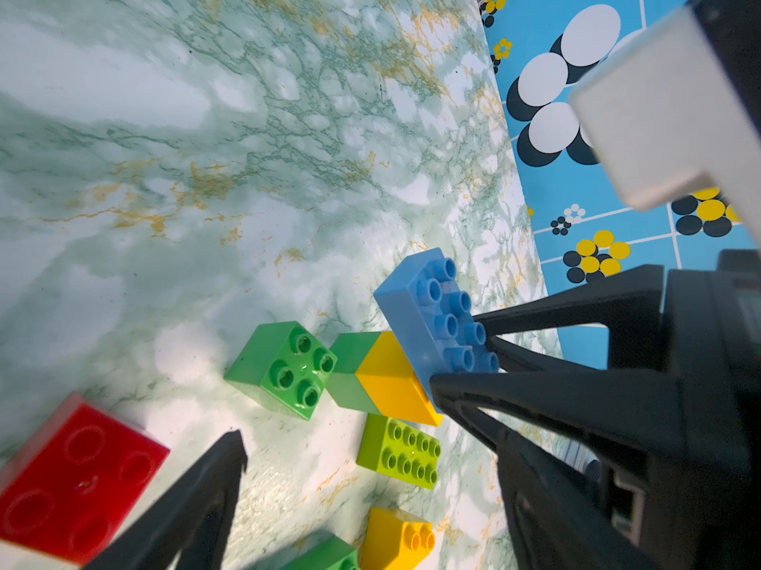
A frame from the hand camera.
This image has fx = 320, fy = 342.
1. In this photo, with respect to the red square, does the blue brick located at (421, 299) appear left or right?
right
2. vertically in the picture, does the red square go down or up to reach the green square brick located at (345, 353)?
up
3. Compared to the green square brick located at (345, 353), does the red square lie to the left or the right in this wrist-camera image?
left
